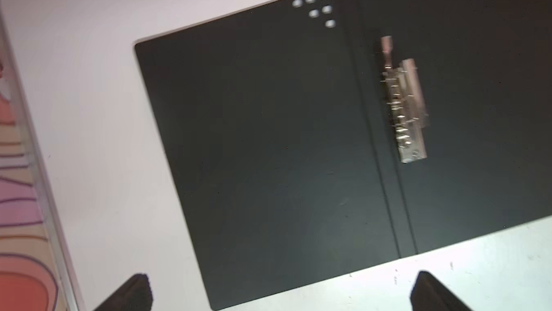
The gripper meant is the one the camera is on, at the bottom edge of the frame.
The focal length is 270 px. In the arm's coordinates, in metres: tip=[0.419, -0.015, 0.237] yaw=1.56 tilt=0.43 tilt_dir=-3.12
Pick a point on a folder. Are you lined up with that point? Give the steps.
Folder: at (371, 129)
Going straight down, the gripper lands at: (276, 177)
Error right in the image ≈ 0.109 m
Error up in the image ≈ 0.051 m
Image right, in the arm's axes = (cos(yaw), sin(yaw)) = (cos(1.56), sin(1.56)) = (0.011, 1.000)
Image up, in the arm's axes = (-sin(yaw), cos(yaw)) = (-1.000, 0.011)
Move = error right · image right + error up · image up = 0.109 · (0.011, 1.000) + 0.051 · (-1.000, 0.011) = (-0.050, 0.110) m
Goal = tip + move = (0.419, -0.015) + (-0.050, 0.110) = (0.369, 0.095) m
Distance to move = √((-0.050)² + 0.110²) = 0.121 m
Lined up (within 0.02 m)? 0.121 ≥ 0.02, so no
